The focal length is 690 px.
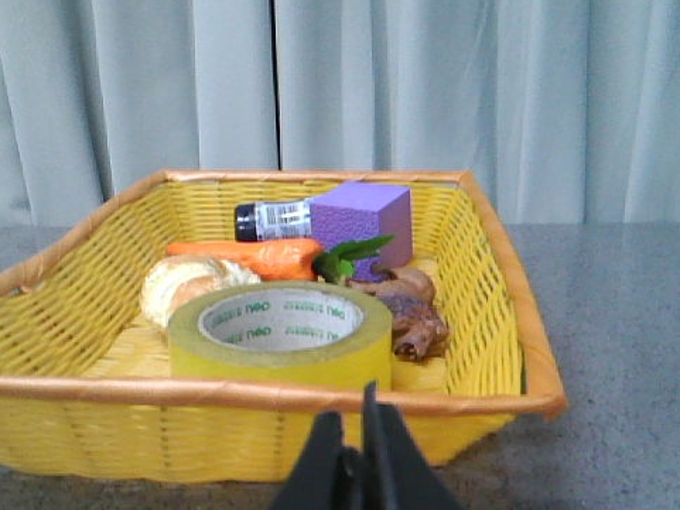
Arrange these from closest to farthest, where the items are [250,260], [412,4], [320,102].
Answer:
1. [250,260]
2. [412,4]
3. [320,102]

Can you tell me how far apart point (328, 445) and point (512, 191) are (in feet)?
2.284

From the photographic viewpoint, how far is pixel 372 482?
3.52 inches

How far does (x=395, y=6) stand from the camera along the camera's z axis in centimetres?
70.4

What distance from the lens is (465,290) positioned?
1.449ft

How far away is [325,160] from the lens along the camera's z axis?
30.02 inches

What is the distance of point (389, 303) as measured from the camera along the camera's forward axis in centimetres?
41.9

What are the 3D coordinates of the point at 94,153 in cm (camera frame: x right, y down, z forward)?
(-27.3, -11.3, 78.3)

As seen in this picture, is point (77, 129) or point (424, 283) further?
point (77, 129)

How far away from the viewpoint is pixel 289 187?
0.625 meters

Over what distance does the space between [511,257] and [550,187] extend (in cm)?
38.9

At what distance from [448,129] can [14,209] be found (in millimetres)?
494

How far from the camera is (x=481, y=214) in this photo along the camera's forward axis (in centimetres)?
49.3

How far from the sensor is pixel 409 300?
1.387 ft

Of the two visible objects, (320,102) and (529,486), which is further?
(320,102)

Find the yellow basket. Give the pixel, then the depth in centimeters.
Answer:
(68, 428), 28.4 centimeters

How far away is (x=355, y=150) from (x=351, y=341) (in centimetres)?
45.9

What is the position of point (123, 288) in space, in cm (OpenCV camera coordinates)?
(-15.3, 2.4, 49.6)
